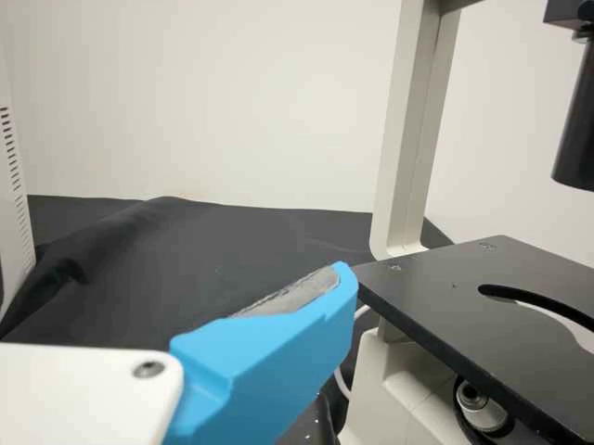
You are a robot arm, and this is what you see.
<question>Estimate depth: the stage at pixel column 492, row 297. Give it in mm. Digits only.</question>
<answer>329</answer>
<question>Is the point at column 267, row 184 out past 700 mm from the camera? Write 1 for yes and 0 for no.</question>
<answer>1</answer>
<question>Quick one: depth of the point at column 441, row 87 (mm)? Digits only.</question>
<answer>361</answer>
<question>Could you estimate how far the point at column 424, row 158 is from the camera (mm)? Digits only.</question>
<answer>374</answer>
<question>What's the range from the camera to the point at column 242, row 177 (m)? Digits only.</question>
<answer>1.04</answer>
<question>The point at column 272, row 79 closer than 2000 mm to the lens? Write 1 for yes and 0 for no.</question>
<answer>1</answer>
